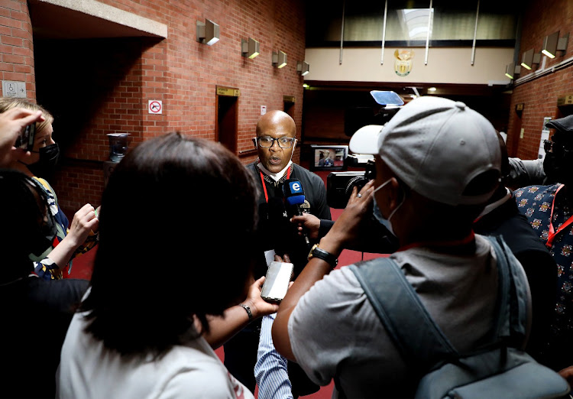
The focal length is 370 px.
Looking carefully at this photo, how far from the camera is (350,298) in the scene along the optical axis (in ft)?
2.52

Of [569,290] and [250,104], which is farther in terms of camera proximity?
[250,104]

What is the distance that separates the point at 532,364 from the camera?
0.79m

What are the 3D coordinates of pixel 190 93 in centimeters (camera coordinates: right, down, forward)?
(-150, -166, 583)

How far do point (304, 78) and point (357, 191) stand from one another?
35.3 ft

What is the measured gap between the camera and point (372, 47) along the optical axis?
1083cm

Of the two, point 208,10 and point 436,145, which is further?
point 208,10

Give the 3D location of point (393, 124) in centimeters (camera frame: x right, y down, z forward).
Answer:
(24, -17, 85)

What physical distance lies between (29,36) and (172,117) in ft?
6.87

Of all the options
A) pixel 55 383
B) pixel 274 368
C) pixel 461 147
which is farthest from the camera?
pixel 274 368

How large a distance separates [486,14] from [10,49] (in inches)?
435

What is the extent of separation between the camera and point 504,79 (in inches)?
397

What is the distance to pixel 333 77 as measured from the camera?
11195 millimetres

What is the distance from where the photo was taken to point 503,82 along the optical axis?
32.5 feet

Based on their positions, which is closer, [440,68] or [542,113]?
[542,113]

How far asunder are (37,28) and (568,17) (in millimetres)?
8203

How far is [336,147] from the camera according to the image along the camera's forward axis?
264 centimetres

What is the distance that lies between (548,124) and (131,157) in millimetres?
2057

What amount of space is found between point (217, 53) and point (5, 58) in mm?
3715

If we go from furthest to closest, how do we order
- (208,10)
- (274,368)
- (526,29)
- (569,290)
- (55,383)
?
(526,29) > (208,10) > (569,290) > (274,368) > (55,383)

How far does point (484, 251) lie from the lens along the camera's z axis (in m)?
0.83

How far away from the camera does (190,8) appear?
559 centimetres

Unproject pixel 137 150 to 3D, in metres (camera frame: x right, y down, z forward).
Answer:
(-0.29, -0.10, 0.73)
